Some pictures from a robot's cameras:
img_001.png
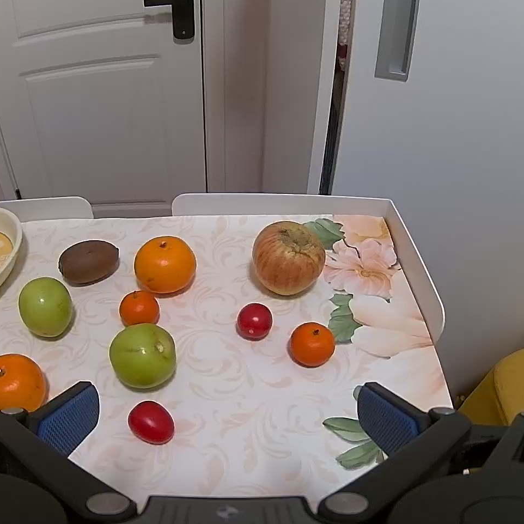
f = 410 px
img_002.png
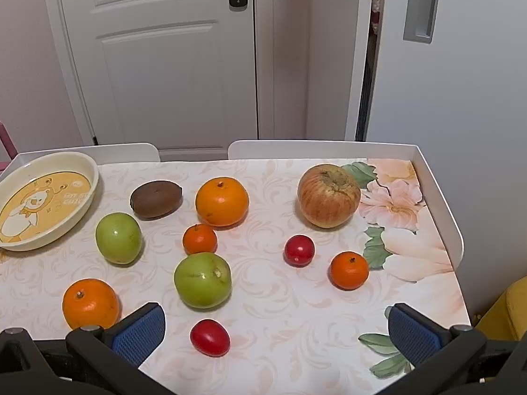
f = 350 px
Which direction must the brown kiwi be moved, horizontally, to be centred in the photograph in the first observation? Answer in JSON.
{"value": "right"}

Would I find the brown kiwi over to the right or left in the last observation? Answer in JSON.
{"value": "left"}

